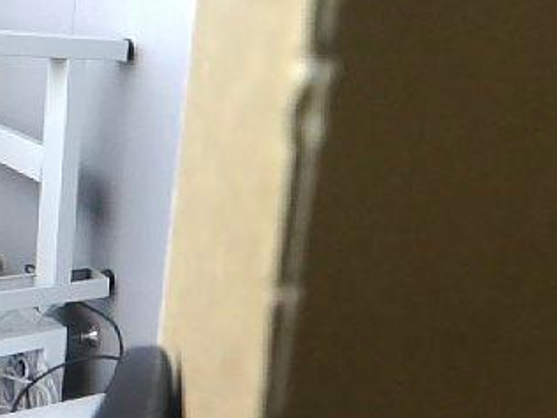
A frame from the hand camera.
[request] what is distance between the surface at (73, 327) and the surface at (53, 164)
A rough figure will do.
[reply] 0.5 meters
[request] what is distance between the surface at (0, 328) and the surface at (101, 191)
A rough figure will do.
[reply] 0.4 meters
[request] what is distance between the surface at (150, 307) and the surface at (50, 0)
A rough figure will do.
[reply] 0.8 meters
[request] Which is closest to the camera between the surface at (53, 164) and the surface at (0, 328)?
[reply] The surface at (53, 164)
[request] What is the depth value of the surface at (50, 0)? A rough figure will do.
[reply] 2.1 meters
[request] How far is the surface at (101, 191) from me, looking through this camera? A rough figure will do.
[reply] 1.9 meters
